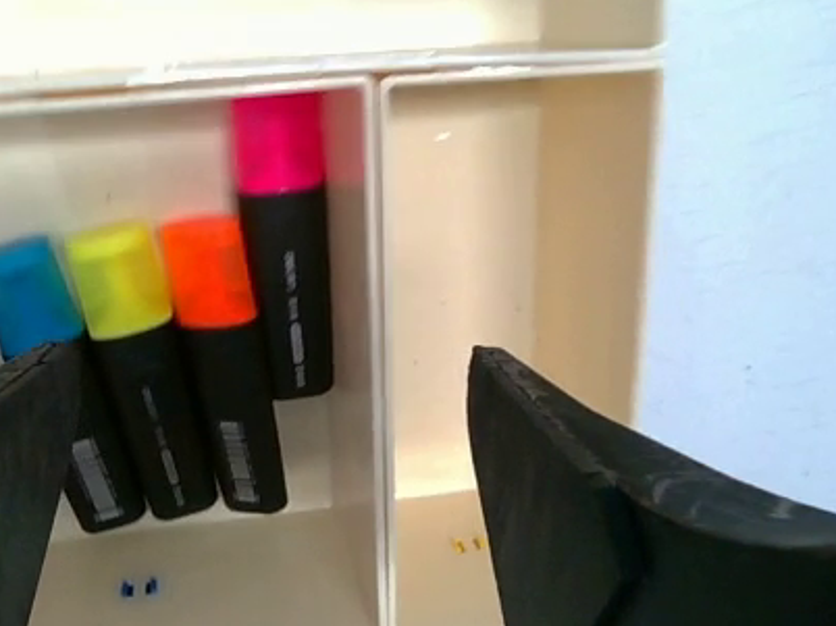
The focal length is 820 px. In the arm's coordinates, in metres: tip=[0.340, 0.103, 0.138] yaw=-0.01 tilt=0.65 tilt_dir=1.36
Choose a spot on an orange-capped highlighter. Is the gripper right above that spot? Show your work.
Orange-capped highlighter: pixel (204, 248)
Going straight down, the gripper lands at: (231, 239)
Gap right in the picture ≈ -0.008 m
Gap up in the picture ≈ -0.002 m
Picture right, in the arm's axes = (cos(yaw), sin(yaw)) = (cos(-0.01), sin(-0.01)) = (1.000, -0.010)
Picture up, in the arm's axes = (-sin(yaw), cos(yaw)) = (0.010, 1.000)
Move = gap right * picture right + gap up * picture up = -0.008 * (1.000, -0.010) + (-0.002) * (0.010, 1.000) = (-0.008, -0.002) m
Target = tip + move = (0.340, 0.103) + (-0.008, -0.002) = (0.332, 0.101) m
Length of the move = sqrt((-0.008)^2 + (-0.002)^2) = 0.008 m
Lined up (within 0.02 m)? 0.008 < 0.02, so yes
